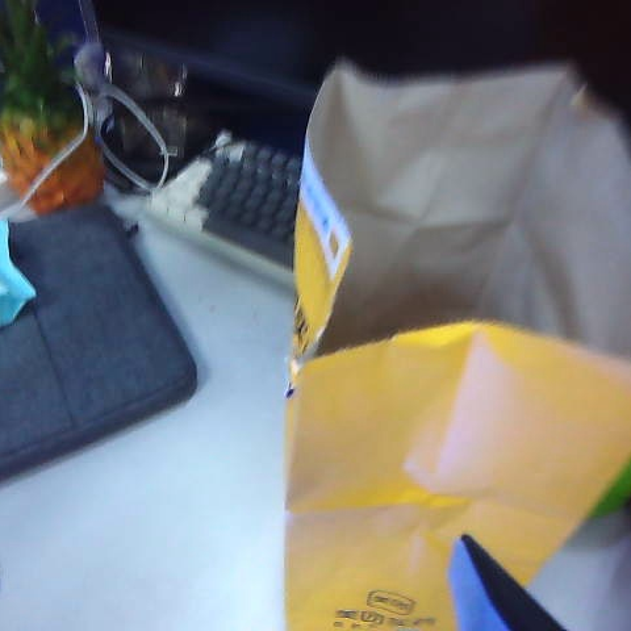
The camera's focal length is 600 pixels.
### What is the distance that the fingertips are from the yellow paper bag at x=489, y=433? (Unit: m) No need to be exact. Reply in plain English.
The Euclidean distance from the gripper fingertips to the yellow paper bag at x=489, y=433 is 0.10 m.

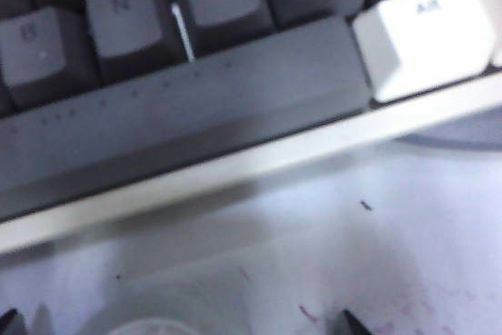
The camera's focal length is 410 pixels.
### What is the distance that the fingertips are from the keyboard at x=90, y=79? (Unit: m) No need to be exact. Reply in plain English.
The Euclidean distance from the gripper fingertips to the keyboard at x=90, y=79 is 0.06 m.

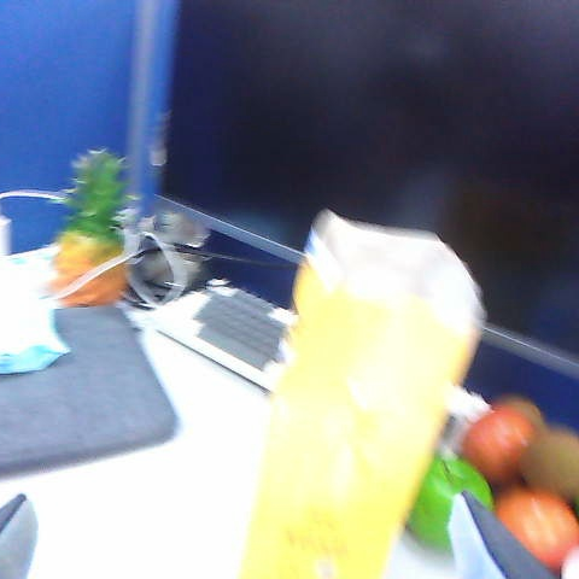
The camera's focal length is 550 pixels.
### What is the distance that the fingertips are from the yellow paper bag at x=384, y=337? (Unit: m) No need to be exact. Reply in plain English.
The Euclidean distance from the gripper fingertips to the yellow paper bag at x=384, y=337 is 0.22 m.

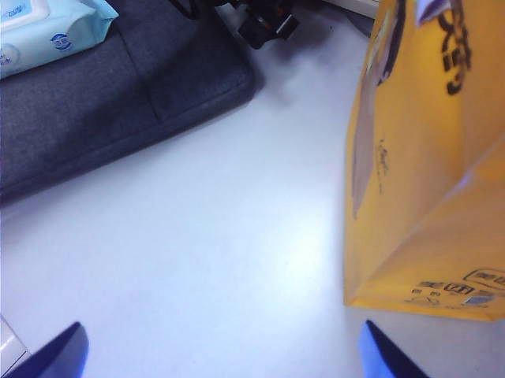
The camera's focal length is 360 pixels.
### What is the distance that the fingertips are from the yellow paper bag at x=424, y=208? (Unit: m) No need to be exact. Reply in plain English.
The Euclidean distance from the gripper fingertips to the yellow paper bag at x=424, y=208 is 0.06 m.

